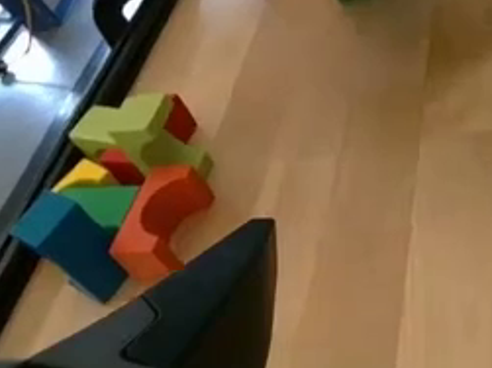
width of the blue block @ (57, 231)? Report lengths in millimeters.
About 27mm.
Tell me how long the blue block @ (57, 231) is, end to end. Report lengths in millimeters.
About 65mm.
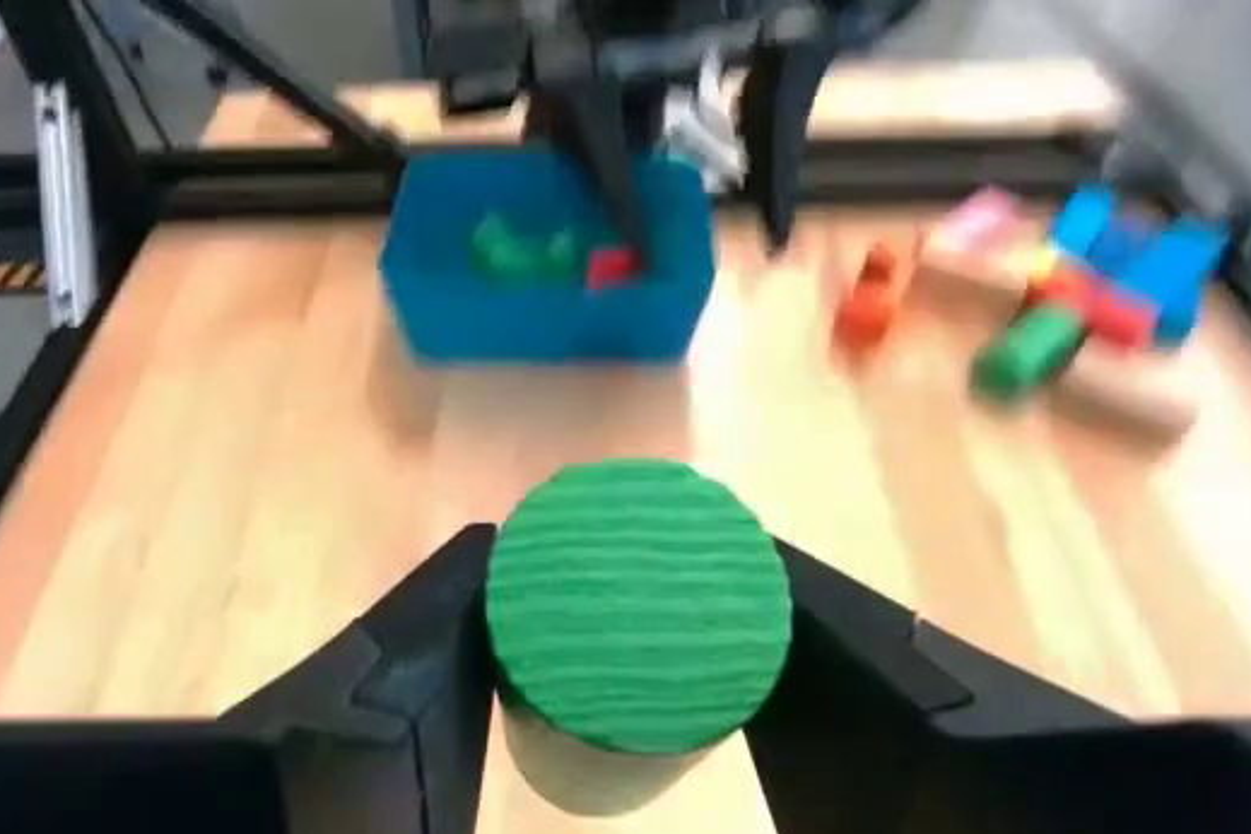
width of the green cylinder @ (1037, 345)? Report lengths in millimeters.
About 34mm.
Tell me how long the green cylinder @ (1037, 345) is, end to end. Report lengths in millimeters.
About 68mm.
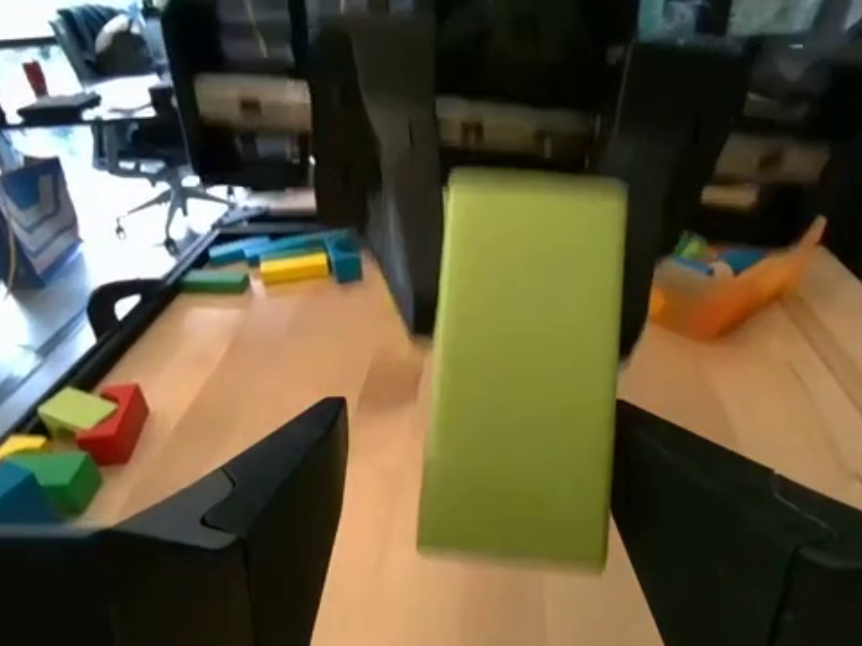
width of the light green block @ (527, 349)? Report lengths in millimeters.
About 28mm.
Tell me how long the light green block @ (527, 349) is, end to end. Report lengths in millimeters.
About 62mm.
